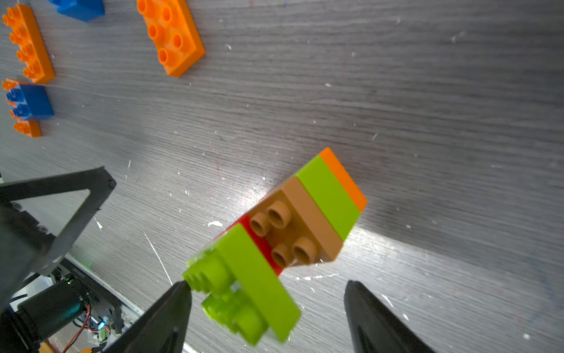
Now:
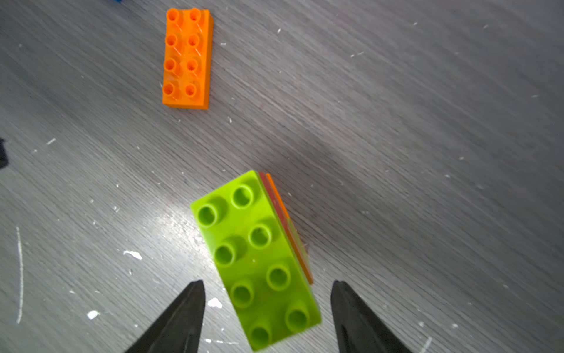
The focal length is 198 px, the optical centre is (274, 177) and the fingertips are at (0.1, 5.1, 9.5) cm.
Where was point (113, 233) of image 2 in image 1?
[194, 213]
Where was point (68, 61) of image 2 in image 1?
[106, 95]
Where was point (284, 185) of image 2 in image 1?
[317, 78]
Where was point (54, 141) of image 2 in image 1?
[130, 162]
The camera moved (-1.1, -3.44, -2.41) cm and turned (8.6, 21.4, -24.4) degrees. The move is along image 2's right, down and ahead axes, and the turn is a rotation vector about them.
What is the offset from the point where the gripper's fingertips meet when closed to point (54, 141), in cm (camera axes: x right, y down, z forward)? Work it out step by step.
In image 1: (130, 162)
Lens distortion: small
Without the rotation = (130, 162) rotated by (-8.6, -21.4, 24.4) degrees = (1, 88)
Parallax in x = 1 − 54 = -53 px
Pixels from centre = 1 − 274 = -273 px
Depth = (focal length × move right − pixels from centre × move ahead) ÷ parallax = (198 × (-1.1) − (-273) × (-2.41)) ÷ (-53) = (-217.8 − 657.93) ÷ (-53) = -875.73 ÷ (-53) = 16.5 cm
Right of the camera ≈ -18.4 cm
Down from the camera ≈ -2.8 cm
From the fingertips = (right, down, depth) − fingertips = (-18.4, -2.8, 16.5) − (0.1, 5.1, 9.5) = (-18.5, -7.9, 7.0) cm
Is that point where the fingertips would close? no
